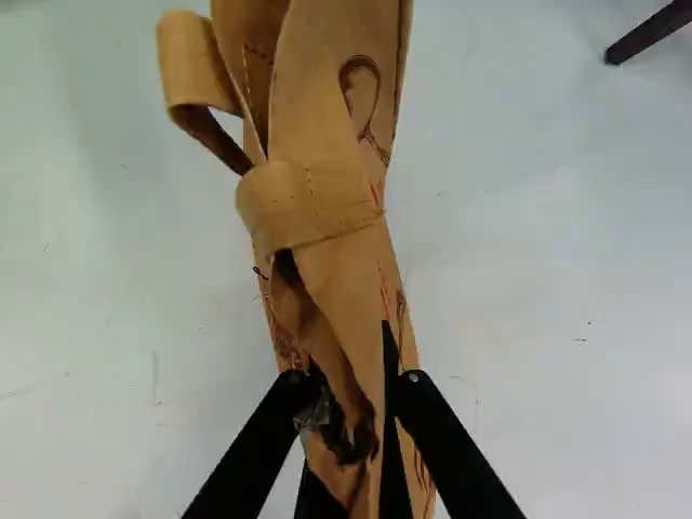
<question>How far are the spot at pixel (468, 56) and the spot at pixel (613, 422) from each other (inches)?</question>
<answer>Approximately 32.7in.</answer>
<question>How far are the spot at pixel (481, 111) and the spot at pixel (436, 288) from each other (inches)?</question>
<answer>Approximately 13.8in.</answer>
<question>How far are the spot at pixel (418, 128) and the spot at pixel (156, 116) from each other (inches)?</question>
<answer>Approximately 17.2in.</answer>
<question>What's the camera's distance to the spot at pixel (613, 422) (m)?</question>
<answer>Approximately 0.553m.</answer>
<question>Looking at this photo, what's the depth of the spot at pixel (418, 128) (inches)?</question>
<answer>Approximately 18.6in.</answer>
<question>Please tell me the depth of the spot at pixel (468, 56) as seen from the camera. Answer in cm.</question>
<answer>Approximately 48.7cm.</answer>
